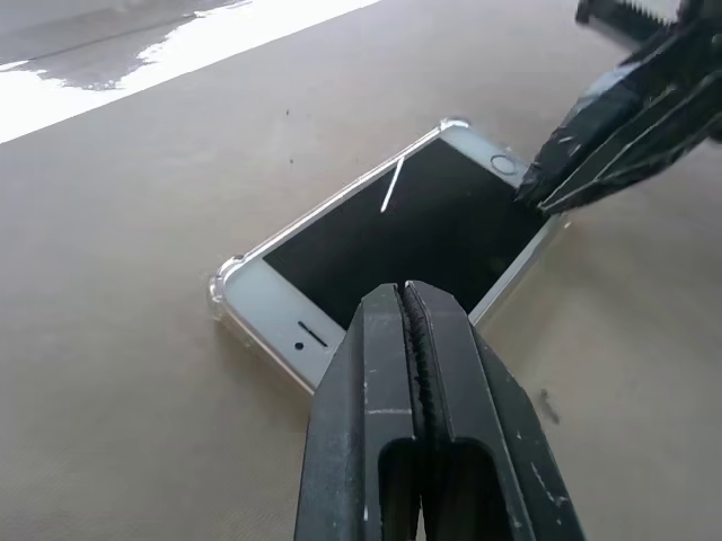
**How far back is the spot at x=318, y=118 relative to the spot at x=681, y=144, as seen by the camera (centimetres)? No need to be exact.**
4 cm

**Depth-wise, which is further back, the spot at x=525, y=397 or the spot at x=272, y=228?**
the spot at x=272, y=228

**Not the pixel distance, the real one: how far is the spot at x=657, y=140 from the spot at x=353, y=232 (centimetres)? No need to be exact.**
9 cm

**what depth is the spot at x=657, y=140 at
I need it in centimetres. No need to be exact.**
13 cm

